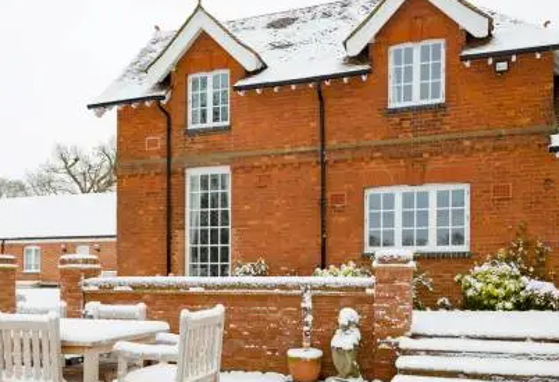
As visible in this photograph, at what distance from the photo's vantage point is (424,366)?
8491 mm

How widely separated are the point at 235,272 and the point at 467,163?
16.5 feet

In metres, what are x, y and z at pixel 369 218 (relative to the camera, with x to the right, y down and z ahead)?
(1.74, 0.55, 12.99)

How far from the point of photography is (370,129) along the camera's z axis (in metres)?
13.0

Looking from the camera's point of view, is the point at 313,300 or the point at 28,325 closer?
the point at 28,325

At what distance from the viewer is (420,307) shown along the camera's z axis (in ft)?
40.2

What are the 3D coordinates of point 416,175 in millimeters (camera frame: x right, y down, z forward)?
(2562, -283, 12619)

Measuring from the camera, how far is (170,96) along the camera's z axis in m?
14.7

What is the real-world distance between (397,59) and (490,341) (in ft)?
20.1

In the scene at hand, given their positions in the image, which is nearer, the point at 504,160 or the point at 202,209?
the point at 504,160

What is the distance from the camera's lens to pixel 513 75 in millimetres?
12287

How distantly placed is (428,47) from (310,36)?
10.6 feet

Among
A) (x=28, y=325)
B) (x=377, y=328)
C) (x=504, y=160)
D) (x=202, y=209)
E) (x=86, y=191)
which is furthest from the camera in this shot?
(x=86, y=191)

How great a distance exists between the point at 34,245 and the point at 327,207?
2453 centimetres

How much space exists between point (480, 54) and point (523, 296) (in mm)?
4288

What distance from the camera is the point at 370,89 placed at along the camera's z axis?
13.1 meters

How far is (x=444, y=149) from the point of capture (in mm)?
12540

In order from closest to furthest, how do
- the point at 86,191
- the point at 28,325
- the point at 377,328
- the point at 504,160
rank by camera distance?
the point at 28,325
the point at 377,328
the point at 504,160
the point at 86,191

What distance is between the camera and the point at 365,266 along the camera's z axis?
1282 cm

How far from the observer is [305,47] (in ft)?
48.0

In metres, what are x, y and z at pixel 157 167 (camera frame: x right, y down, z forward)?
(-2.74, -0.53, 14.66)

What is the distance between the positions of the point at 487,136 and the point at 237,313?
5.72m

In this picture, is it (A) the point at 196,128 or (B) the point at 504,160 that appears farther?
(A) the point at 196,128
